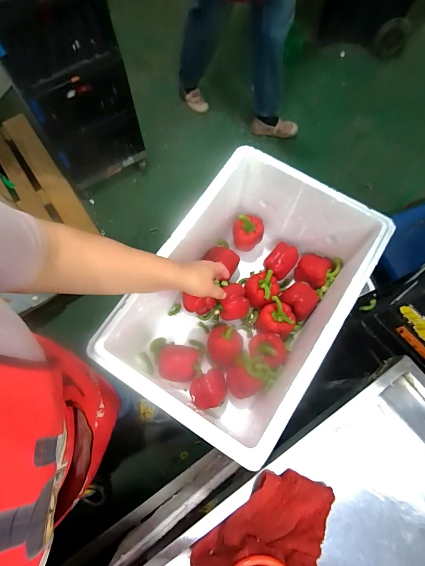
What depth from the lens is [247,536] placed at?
14.27 inches

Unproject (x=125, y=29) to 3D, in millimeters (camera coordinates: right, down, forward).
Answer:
(-447, -1256, 1691)

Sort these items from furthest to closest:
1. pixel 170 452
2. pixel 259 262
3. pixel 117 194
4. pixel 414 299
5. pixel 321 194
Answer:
pixel 117 194 → pixel 170 452 → pixel 259 262 → pixel 321 194 → pixel 414 299

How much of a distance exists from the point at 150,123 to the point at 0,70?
783 mm

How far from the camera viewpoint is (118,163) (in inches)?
57.56

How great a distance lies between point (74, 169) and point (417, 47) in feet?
6.48

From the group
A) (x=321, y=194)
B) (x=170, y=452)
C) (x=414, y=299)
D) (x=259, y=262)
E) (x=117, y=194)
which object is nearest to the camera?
(x=414, y=299)

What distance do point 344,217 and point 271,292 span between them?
0.695 ft

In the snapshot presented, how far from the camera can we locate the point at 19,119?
143.7cm

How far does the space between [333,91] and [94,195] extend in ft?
4.61

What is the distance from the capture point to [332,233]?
0.66 m

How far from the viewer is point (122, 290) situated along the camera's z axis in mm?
458

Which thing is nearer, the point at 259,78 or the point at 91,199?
the point at 91,199

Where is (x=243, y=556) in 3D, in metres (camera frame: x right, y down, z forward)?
(0.043, 0.380, 0.341)

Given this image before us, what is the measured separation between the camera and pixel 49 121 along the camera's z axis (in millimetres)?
1213

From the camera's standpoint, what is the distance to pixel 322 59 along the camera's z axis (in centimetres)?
186.4

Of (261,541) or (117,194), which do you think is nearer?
(261,541)

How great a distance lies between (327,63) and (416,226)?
114.6 centimetres

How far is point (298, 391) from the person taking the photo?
0.46 m

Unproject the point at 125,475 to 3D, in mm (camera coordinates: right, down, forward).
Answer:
(-356, 791, 1052)

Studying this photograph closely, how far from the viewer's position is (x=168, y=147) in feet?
5.33

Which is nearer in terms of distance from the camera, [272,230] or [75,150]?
[272,230]

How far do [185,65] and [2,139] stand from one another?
969mm
